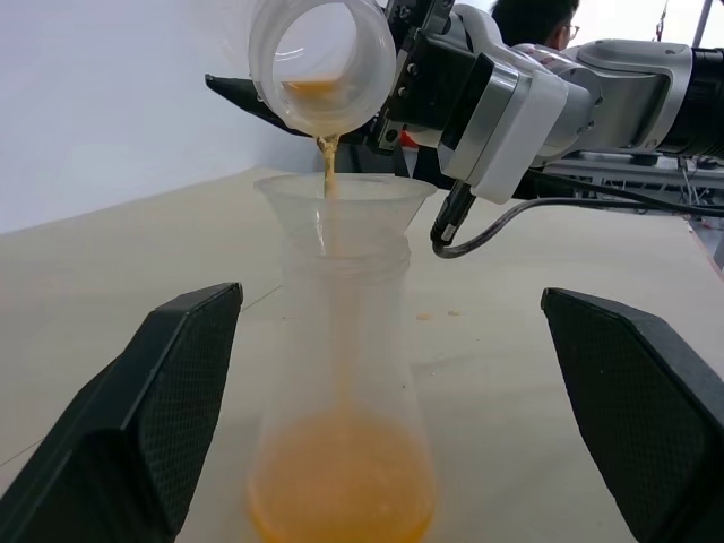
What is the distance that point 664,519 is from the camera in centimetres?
6.3

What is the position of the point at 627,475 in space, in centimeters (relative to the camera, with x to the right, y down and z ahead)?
(4.2, 3.3, 7.0)

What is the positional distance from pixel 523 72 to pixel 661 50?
0.424 ft

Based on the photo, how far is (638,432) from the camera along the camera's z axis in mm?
68

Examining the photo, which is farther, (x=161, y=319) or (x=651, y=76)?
(x=651, y=76)

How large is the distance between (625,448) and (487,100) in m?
0.125

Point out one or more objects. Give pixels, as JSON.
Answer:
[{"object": "thin orange stream", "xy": [330, 158]}, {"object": "clear funnel", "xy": [344, 199]}]

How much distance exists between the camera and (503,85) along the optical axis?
0.505ft

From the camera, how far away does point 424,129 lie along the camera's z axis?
184mm

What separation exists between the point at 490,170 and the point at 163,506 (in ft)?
0.475

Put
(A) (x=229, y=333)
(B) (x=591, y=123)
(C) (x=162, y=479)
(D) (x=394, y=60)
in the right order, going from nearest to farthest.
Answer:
(C) (x=162, y=479) → (A) (x=229, y=333) → (D) (x=394, y=60) → (B) (x=591, y=123)

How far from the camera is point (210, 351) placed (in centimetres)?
8.0

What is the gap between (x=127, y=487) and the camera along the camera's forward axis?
60 mm

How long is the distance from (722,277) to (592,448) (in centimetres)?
55.9

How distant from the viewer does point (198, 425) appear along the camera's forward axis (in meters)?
0.074

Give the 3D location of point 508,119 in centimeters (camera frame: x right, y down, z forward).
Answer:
(5.1, -5.4, 15.6)

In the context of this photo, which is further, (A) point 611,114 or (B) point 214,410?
(A) point 611,114

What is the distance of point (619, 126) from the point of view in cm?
23.6
